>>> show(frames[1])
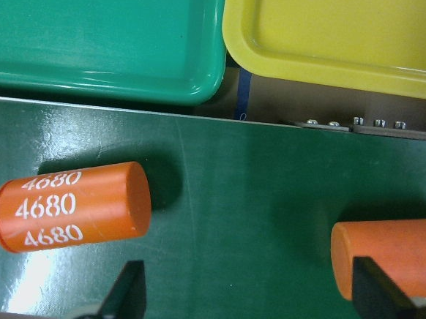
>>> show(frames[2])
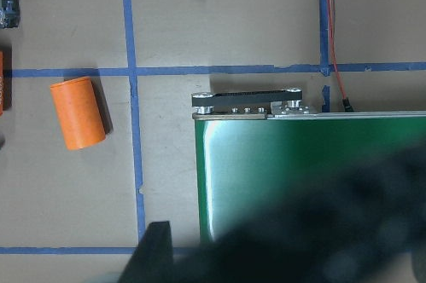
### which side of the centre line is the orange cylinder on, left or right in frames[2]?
Left

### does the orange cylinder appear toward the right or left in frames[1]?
Left

